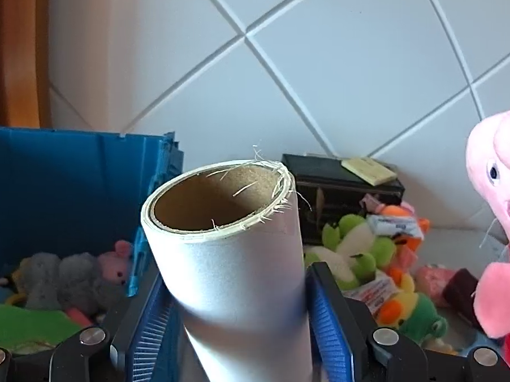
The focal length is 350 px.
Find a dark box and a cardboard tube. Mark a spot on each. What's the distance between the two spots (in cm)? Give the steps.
Dark box: pixel (338, 188), depth ≈ 74.3 cm
Cardboard tube: pixel (233, 284), depth ≈ 8.9 cm
Gap across the image ≈ 21.5 cm
Depth gap = 74.3 − 8.9 = 65.4 cm
Distance = √(gap across the image² + depth gap²) = √(21.5² + 65.4²) = 68.8 cm
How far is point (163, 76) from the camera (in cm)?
75.1
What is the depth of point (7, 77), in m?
0.617
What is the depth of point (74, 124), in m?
0.796
